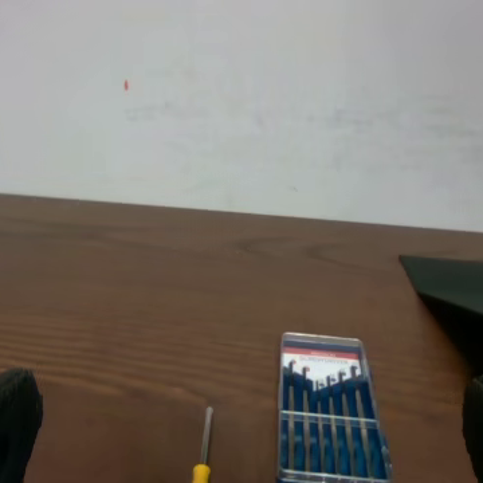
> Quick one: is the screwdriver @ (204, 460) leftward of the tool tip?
Yes.
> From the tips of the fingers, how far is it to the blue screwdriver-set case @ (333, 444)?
0.216 m.
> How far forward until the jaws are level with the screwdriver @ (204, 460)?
0.118 m.
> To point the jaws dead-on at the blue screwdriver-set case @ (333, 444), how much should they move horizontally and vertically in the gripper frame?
0.052 m right / 0.169 m down.
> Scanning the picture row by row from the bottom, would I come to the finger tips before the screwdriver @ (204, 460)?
No.
